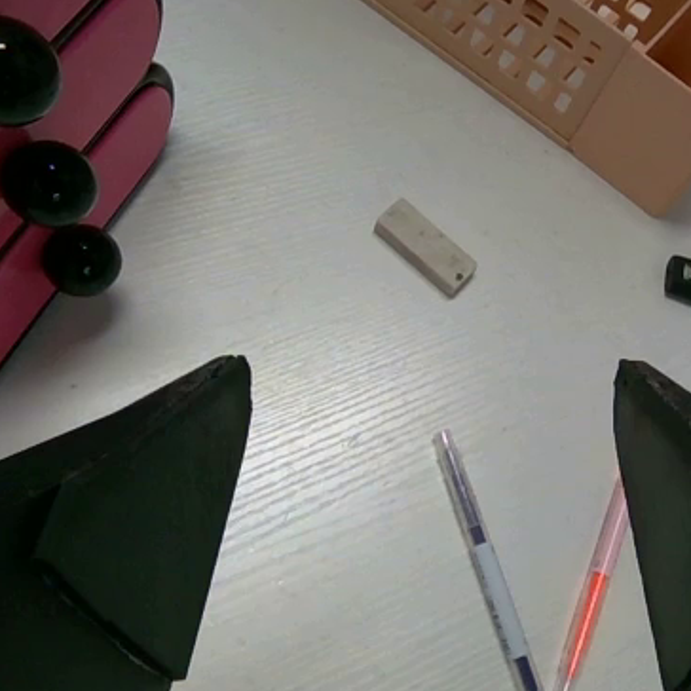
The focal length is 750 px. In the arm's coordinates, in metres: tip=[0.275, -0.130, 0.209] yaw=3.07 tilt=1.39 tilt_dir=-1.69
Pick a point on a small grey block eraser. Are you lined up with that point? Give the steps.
Small grey block eraser: at (403, 226)
Going straight down, the gripper lands at: (324, 543)
Error right in the picture ~ 0.024 m
Error up in the picture ~ 0.154 m
Picture right, in the arm's axes = (cos(yaw), sin(yaw)) = (cos(3.07), sin(3.07)) = (-0.997, 0.072)
Picture up, in the arm's axes = (-sin(yaw), cos(yaw)) = (-0.072, -0.997)
Move = error right * picture right + error up * picture up = 0.024 * (-0.997, 0.072) + 0.154 * (-0.072, -0.997) = (-0.035, -0.152) m
New position = tip + move = (0.275, -0.130) + (-0.035, -0.152) = (0.240, -0.282) m
Length of the move = sqrt((-0.035)**2 + (-0.152)**2) = 0.156 m
Lined up (within 0.02 m)? 0.156 >= 0.02, so no
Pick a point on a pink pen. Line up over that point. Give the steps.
Pink pen: at (614, 530)
Going straight down, the gripper lands at: (324, 543)
Error right in the picture ~ 0.133 m
Error up in the picture ~ 0.012 m
Picture right, in the arm's axes = (cos(yaw), sin(yaw)) = (cos(3.07), sin(3.07)) = (-0.997, 0.072)
Picture up, in the arm's axes = (-sin(yaw), cos(yaw)) = (-0.072, -0.997)
Move = error right * picture right + error up * picture up = 0.133 * (-0.997, 0.072) + 0.012 * (-0.072, -0.997) = (-0.133, -0.002) m
New position = tip + move = (0.275, -0.130) + (-0.133, -0.002) = (0.142, -0.132) m
Length of the move = sqrt((-0.133)**2 + (-0.002)**2) = 0.133 m
Lined up to begin with (within 0.02 m)? 0.133 >= 0.02, so no
